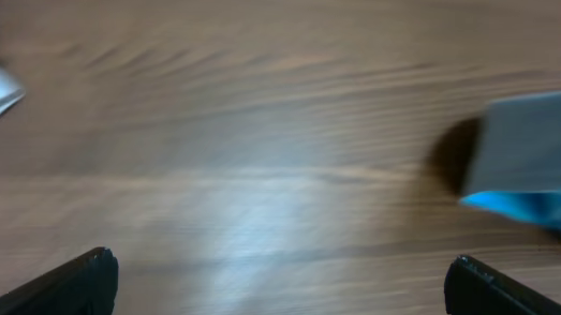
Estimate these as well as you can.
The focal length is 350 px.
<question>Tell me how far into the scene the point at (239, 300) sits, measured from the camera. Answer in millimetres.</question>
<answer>273 mm</answer>
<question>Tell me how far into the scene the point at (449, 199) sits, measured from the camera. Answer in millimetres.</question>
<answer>344 mm</answer>
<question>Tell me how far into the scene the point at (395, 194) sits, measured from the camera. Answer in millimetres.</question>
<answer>331 mm</answer>
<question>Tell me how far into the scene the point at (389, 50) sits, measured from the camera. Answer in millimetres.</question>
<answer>386 mm</answer>
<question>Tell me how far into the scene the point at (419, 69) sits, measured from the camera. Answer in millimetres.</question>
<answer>389 mm</answer>
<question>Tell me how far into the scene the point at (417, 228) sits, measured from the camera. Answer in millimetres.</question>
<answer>326 mm</answer>
